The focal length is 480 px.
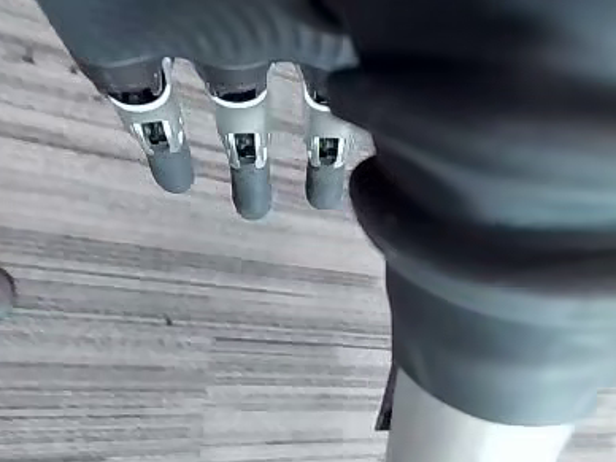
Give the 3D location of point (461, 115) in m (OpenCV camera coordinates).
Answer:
(0.017, -0.013, 0.055)

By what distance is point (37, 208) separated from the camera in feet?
1.72

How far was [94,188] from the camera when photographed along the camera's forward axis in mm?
551

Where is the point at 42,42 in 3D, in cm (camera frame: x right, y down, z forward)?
(-29.2, -20.4, 54.2)

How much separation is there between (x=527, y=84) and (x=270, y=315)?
0.59 m

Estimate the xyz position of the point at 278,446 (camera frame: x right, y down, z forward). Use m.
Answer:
(-0.040, 0.290, 0.613)

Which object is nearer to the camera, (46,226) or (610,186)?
(610,186)

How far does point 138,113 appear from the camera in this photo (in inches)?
6.38

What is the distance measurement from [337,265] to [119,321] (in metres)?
0.29

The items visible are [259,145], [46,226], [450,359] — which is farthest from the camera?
[46,226]

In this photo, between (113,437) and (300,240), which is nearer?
(113,437)

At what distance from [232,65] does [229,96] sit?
65 millimetres

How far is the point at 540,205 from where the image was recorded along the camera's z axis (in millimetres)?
76

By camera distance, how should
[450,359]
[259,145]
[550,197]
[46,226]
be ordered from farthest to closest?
[46,226], [259,145], [450,359], [550,197]

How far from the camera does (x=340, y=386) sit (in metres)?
0.66

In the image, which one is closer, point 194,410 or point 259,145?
point 259,145

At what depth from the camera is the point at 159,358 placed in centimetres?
56.2

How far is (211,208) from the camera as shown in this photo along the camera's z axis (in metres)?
0.60

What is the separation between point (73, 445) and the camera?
518mm

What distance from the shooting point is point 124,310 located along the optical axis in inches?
21.73

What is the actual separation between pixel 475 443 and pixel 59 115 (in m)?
0.55

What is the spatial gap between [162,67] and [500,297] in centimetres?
10.2

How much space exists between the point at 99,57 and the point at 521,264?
0.09 meters
